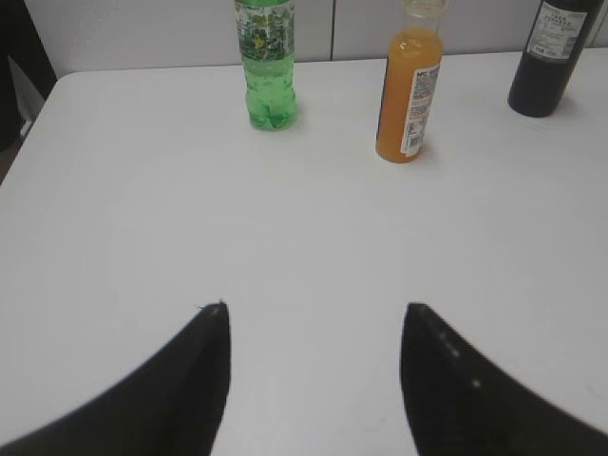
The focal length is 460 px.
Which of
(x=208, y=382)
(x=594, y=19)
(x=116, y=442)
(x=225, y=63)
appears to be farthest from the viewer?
(x=225, y=63)

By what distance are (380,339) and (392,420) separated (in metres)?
0.061

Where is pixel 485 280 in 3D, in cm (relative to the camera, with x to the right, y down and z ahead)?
(15.5, 5.8, 40.7)

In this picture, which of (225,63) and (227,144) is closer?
(227,144)

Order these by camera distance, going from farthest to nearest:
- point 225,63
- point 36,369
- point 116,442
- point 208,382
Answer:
point 225,63 → point 36,369 → point 208,382 → point 116,442

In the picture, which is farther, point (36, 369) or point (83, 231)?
point (83, 231)

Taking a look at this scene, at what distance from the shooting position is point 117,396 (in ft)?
0.252

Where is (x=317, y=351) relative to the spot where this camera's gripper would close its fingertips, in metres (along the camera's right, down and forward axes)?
(0.006, 0.074, 0.240)

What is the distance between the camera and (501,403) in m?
0.074

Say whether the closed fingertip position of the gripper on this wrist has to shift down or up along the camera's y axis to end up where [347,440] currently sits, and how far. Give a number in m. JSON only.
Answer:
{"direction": "down", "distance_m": 0.120}

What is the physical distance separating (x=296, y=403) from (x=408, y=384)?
0.243m

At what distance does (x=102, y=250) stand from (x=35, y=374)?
11.7 cm

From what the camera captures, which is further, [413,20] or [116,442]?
[413,20]

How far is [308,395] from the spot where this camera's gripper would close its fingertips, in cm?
23.9

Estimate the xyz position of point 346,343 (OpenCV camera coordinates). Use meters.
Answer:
(0.031, 0.101, 0.365)

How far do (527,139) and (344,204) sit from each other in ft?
0.823

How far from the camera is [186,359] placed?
8.9cm

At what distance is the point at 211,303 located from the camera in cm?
38.9

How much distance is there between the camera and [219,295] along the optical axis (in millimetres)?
394

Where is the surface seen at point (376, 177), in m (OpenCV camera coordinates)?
(0.075, -0.039, 0.502)

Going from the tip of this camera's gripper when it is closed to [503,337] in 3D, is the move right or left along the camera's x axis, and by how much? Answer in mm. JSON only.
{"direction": "right", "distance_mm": 152}

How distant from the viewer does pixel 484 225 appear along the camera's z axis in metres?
0.454

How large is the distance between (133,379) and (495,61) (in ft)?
2.349

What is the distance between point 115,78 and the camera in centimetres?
61.8

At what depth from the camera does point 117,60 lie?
0.634 meters

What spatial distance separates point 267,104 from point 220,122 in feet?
0.222

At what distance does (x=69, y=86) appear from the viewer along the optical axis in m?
0.601
